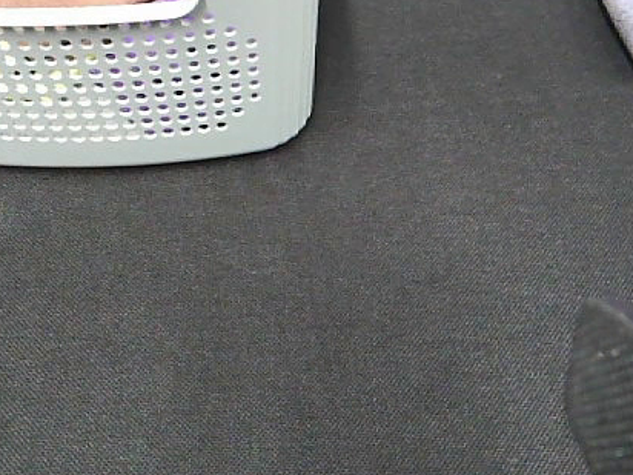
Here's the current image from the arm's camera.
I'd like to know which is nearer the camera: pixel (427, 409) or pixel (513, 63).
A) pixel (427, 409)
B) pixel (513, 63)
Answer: A
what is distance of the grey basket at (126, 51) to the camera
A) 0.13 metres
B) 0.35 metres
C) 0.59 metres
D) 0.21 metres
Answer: B
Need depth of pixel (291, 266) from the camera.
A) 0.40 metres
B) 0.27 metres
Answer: A
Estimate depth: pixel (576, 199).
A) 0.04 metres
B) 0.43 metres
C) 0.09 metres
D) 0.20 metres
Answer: B
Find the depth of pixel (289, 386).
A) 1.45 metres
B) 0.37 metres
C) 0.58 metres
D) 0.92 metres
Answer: B
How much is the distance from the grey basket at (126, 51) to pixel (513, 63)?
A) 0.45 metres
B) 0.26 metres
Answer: B
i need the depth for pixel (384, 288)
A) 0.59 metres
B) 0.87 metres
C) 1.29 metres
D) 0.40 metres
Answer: D
